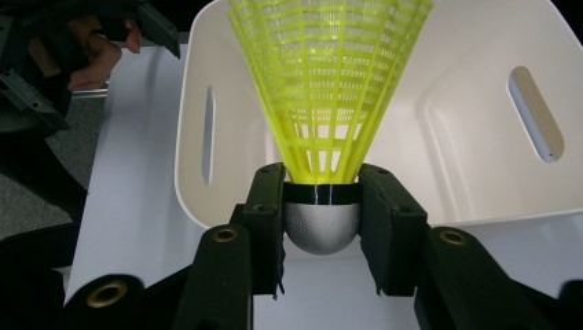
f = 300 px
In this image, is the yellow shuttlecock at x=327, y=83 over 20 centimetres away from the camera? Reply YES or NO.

NO

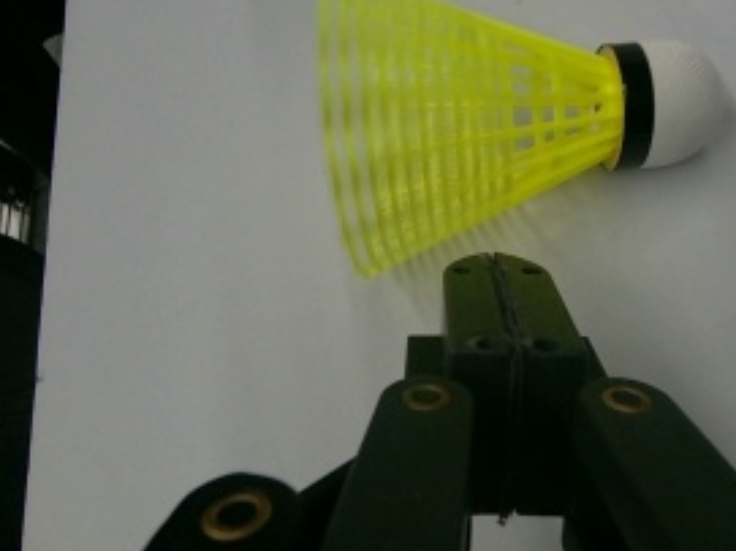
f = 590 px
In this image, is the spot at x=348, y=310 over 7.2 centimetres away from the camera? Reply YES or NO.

YES

